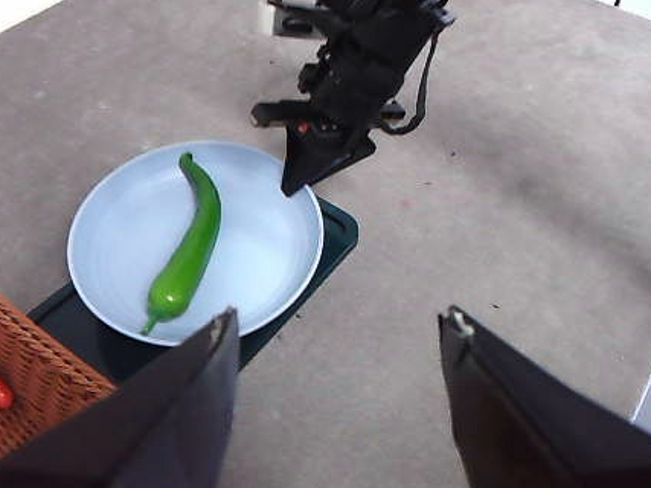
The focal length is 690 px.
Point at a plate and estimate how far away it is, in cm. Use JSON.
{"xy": [128, 224], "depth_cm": 61.4}
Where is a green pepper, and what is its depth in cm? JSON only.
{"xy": [173, 288], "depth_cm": 55.1}
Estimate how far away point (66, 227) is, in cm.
62.3
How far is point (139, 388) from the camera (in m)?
0.097
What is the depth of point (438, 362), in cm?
54.7
